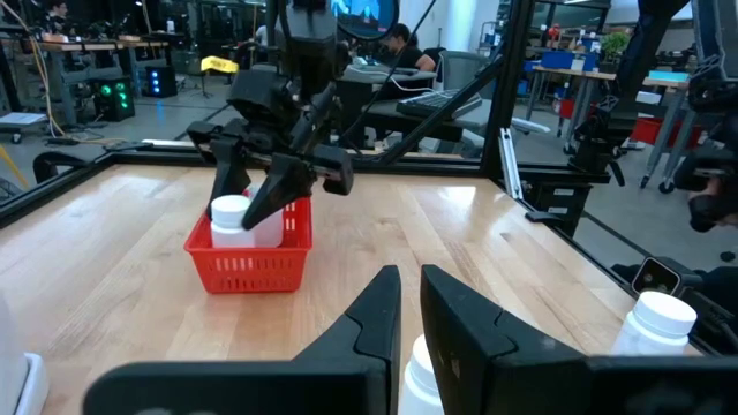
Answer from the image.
I want a half-size crop that excludes the round white cap near x=667, y=316. Which half do I discard, right or left? Format: JSON
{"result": "right"}
After giving the photo a quarter turn to the right, is the gripper above or below the round white cap near x=667, y=316? Format: JSON
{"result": "above"}
